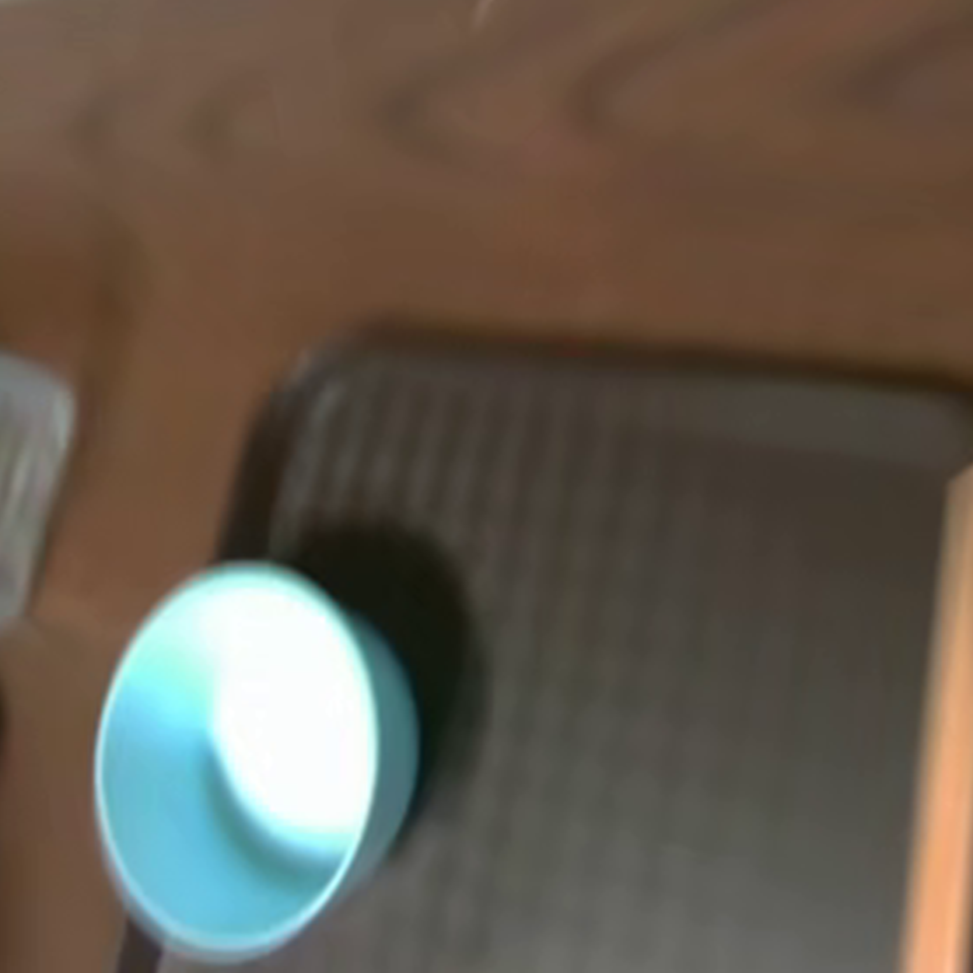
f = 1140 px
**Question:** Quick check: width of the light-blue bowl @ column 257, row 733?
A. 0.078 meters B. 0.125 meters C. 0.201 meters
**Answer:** B.

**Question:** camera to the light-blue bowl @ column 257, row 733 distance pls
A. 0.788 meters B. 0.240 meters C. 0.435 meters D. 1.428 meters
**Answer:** C.

